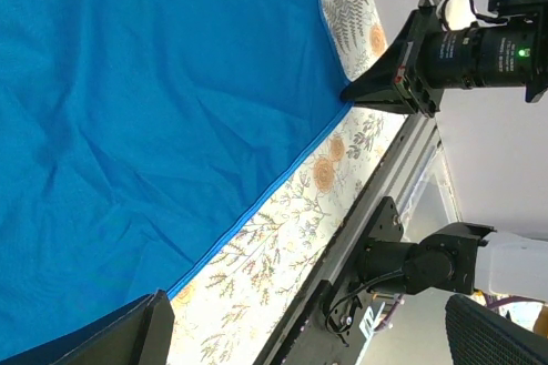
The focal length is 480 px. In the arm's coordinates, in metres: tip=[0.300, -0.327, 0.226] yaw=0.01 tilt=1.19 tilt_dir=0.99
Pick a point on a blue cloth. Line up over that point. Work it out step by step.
Blue cloth: pixel (85, 107)
Where the gripper would land: (8, 272)
Gap right in the image ≈ 0.043 m
Gap up in the image ≈ 0.105 m
Image right, in the arm's axes = (cos(yaw), sin(yaw)) = (cos(0.01), sin(0.01)) = (1.000, 0.010)
Image up, in the arm's axes = (-sin(yaw), cos(yaw)) = (-0.010, 1.000)
Move = gap right × image right + gap up × image up = 0.043 × (1.000, 0.010) + 0.105 × (-0.010, 1.000) = (0.042, 0.105) m
New position = tip + move = (0.300, -0.327) + (0.042, 0.105) = (0.342, -0.222) m
Distance to move = √(0.042² + 0.105²) = 0.113 m
Lined up already (within 0.02 m)? 0.113 ≥ 0.02, so no
